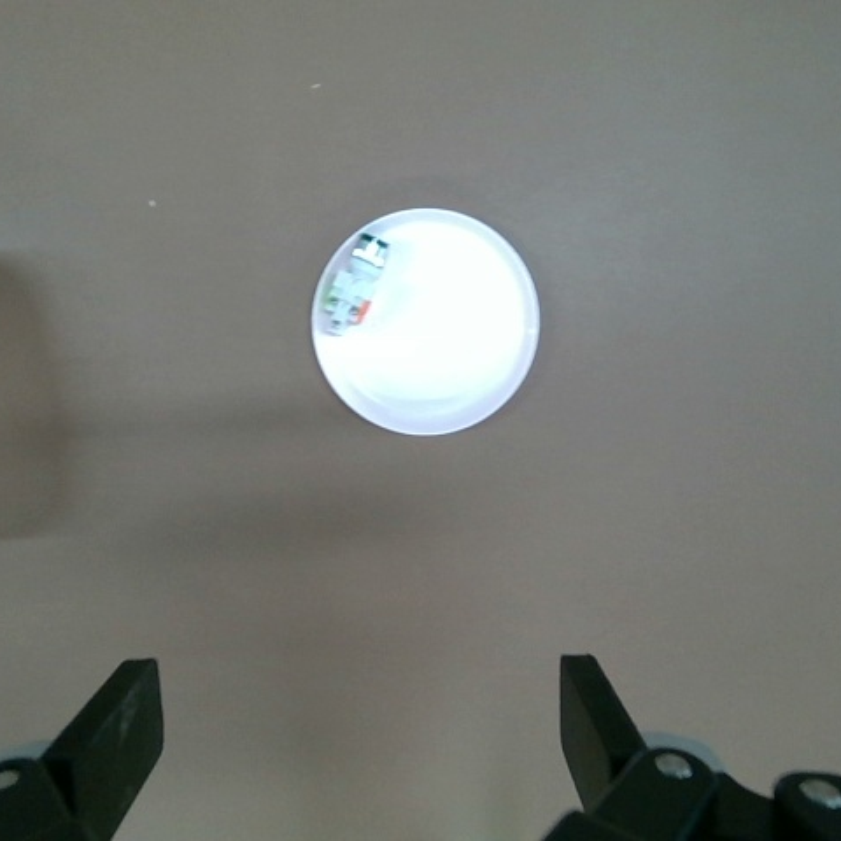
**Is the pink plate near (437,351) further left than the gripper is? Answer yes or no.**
no

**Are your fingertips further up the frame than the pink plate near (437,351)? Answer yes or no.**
no

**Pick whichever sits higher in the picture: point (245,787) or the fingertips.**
the fingertips

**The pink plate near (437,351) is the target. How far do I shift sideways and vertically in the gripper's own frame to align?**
1.6 in to the right / 2.8 in up

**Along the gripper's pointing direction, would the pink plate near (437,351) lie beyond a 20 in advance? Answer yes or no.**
no

